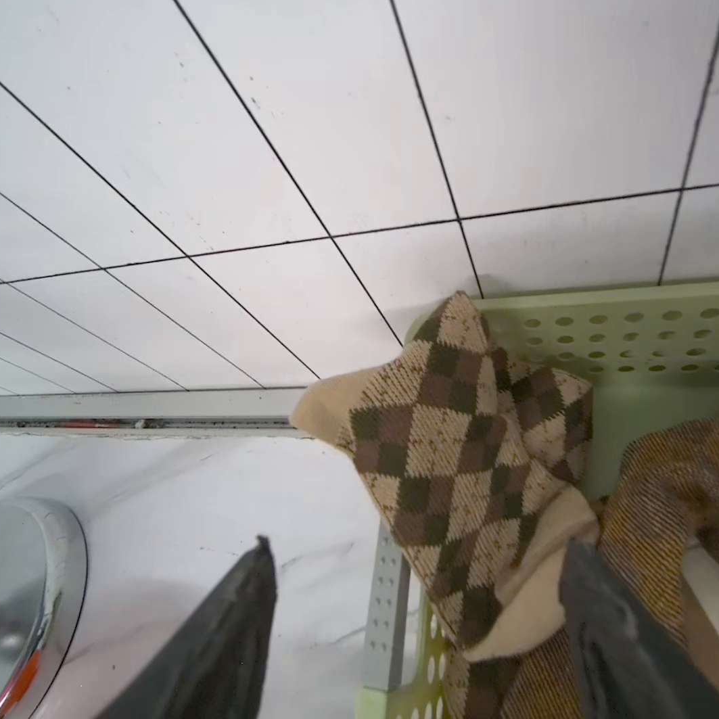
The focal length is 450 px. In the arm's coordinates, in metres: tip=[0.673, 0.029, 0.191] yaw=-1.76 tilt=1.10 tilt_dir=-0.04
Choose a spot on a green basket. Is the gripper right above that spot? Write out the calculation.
Green basket: at (679, 351)
Where the gripper would land: (492, 616)
Offset right in the picture ≈ 0.101 m
Offset up in the picture ≈ 0.104 m
Picture right, in the arm's axes = (cos(yaw), sin(yaw)) = (cos(-1.76), sin(-1.76)) = (-0.188, -0.982)
Picture up, in the arm's axes = (-sin(yaw), cos(yaw)) = (0.982, -0.188)
Move = offset right × picture right + offset up × picture up = 0.101 × (-0.188, -0.982) + 0.104 × (0.982, -0.188) = (0.083, -0.119) m
Target = tip + move = (0.673, 0.029) + (0.083, -0.119) = (0.756, -0.090) m
Length of the move = √(0.083² + (-0.119)²) = 0.145 m
Lined up (within 0.02 m)? 0.145 ≥ 0.02, so no
